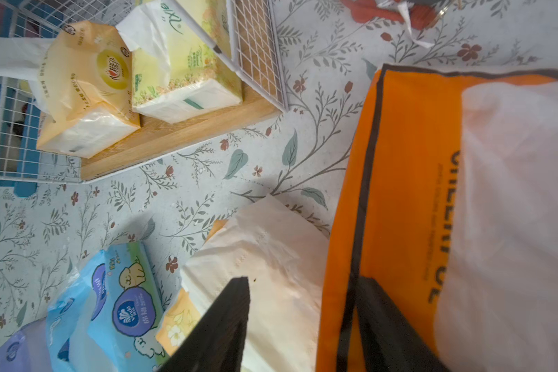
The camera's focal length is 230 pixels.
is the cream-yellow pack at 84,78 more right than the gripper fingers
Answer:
no
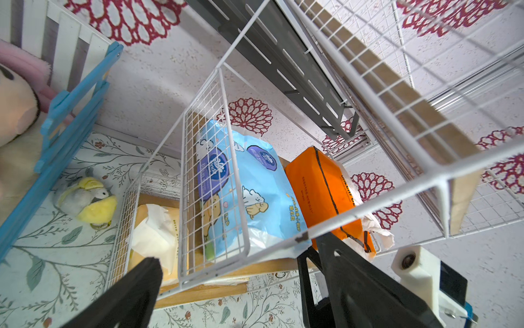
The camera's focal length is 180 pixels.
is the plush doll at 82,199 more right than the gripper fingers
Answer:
no
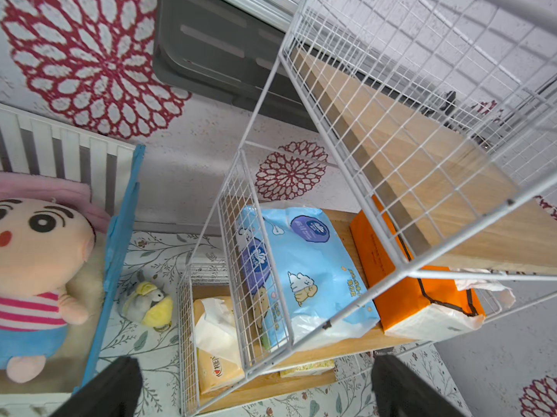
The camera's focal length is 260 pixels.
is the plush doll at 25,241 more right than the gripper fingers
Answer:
no
